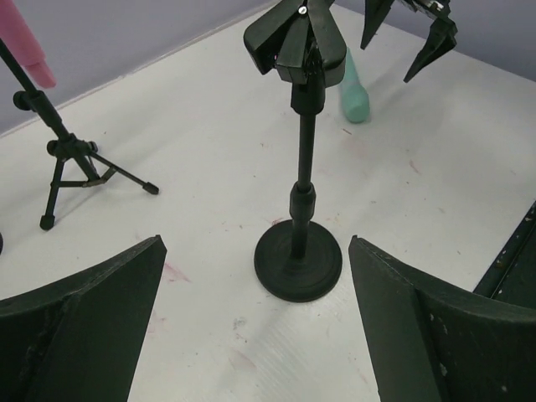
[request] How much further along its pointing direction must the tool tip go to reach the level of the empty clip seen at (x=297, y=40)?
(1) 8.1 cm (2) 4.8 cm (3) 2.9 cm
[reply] (1)
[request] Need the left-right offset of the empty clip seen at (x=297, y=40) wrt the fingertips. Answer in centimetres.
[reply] right: 2.0 cm
